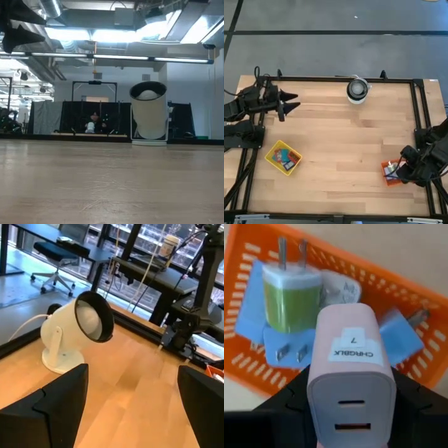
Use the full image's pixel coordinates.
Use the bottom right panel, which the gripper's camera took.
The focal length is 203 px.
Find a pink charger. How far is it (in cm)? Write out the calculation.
Position in the image: (349, 367)
Endpoints: (309, 375), (392, 375)
Size in the image = 392 - 309 = 83 px
Real size ~ 2.7 cm
Depth = focal length * real size / size in the image = 203 * 2.7 / 83 = 6.6 cm
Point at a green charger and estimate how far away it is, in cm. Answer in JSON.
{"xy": [291, 300], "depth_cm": 11.3}
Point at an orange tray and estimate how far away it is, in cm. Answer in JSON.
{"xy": [234, 333], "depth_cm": 15.4}
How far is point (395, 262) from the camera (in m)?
0.158
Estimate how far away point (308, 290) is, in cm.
11.5
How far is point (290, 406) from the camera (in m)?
0.060
